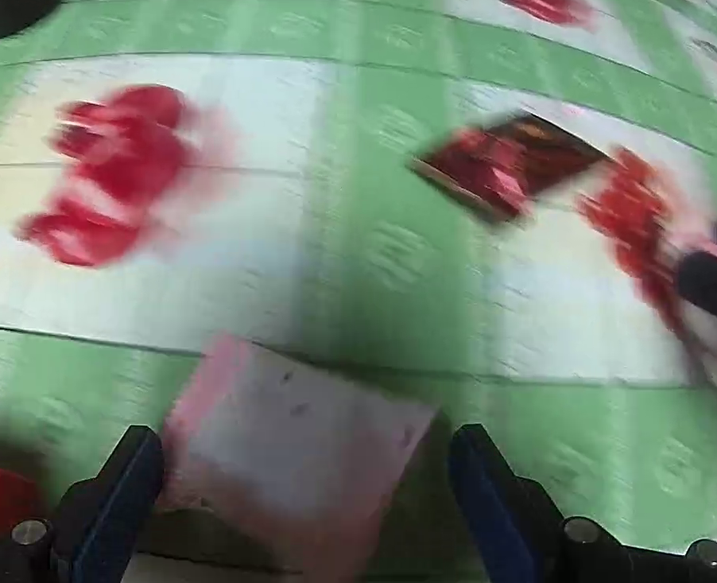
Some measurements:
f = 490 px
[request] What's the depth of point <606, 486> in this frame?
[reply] 13.1 cm
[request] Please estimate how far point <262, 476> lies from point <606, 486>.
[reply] 10.5 cm
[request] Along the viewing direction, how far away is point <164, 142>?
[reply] 16.5 cm
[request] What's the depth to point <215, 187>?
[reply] 15.8 cm
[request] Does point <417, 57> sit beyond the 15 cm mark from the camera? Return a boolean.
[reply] True
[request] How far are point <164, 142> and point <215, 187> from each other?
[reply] 3.1 cm
